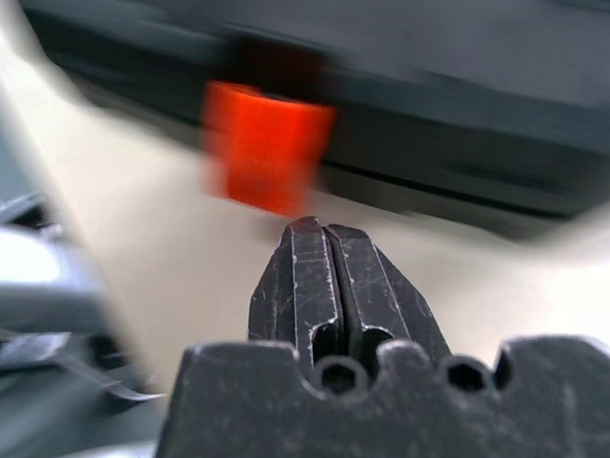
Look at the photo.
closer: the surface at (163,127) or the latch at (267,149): The latch at (267,149).
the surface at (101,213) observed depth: 17 cm.
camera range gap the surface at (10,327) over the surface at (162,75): 25 cm.
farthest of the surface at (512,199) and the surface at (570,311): The surface at (570,311).
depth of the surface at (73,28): 13 cm.
